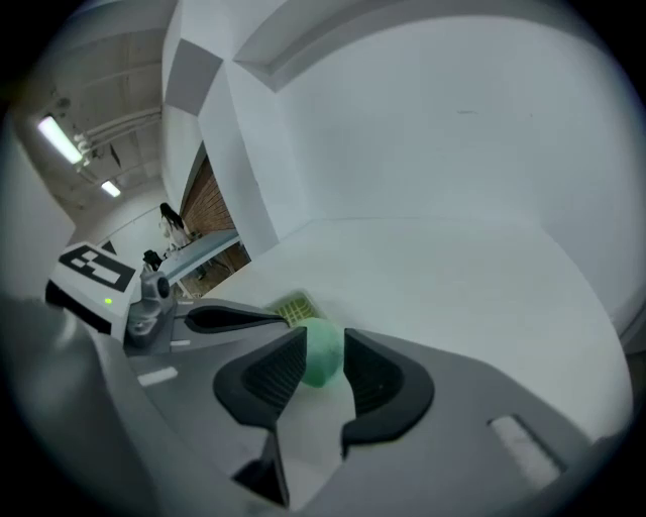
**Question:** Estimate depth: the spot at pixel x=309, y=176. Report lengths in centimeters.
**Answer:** Approximately 55.0 centimeters.

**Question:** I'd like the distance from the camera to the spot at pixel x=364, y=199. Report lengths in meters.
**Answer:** Approximately 0.482 meters.

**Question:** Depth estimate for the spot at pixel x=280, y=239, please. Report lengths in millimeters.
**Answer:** Approximately 537 millimeters.

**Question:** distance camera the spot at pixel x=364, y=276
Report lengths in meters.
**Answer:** Approximately 0.279 meters.

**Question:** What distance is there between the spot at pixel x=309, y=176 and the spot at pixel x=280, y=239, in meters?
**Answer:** Approximately 0.269 meters.

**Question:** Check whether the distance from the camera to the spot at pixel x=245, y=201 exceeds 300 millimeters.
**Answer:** Yes.

